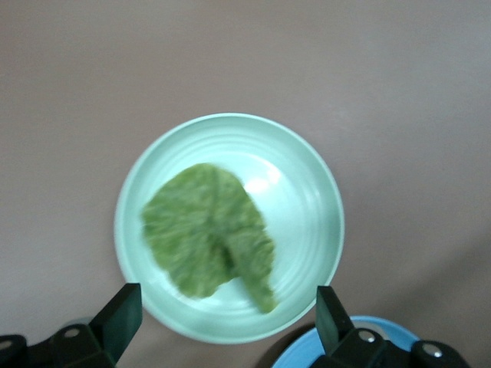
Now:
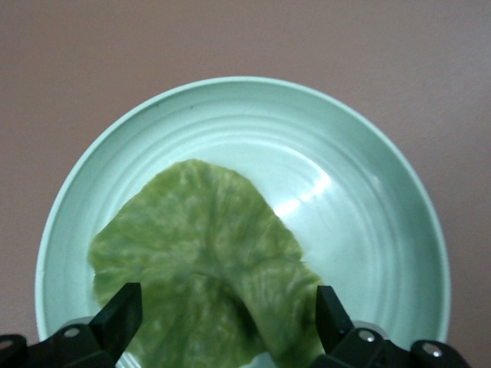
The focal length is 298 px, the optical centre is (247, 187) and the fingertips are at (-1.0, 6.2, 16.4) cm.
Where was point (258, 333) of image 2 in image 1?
[235, 266]
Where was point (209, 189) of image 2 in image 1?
[214, 182]
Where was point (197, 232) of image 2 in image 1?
[205, 207]
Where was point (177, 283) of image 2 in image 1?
[192, 234]
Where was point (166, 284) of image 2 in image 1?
[185, 235]
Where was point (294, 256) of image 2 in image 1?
[259, 227]
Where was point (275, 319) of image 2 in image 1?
[245, 260]
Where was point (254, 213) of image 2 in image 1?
[239, 199]
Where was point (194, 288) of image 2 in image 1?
[201, 239]
